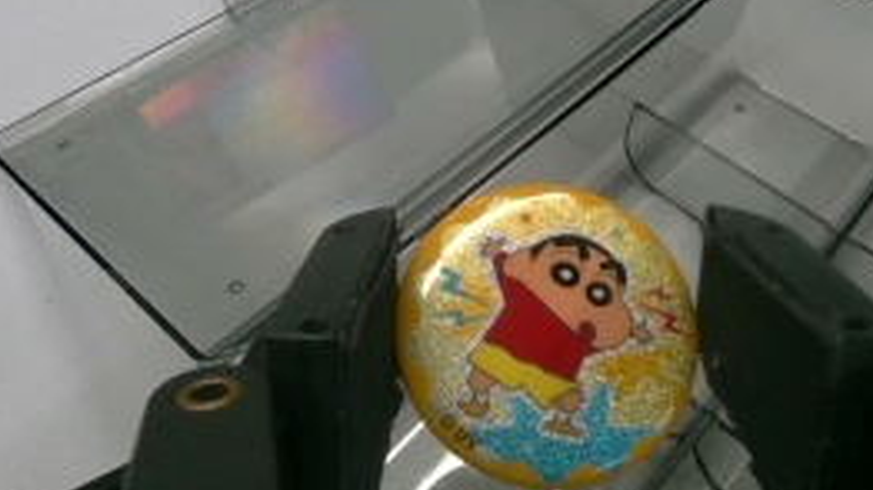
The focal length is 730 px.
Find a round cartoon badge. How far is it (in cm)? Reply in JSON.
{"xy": [548, 321], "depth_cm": 8.8}
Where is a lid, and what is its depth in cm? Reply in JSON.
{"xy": [374, 78], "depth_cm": 22.3}
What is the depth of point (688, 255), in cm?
19.0
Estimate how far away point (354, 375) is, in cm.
7.3
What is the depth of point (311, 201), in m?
0.194
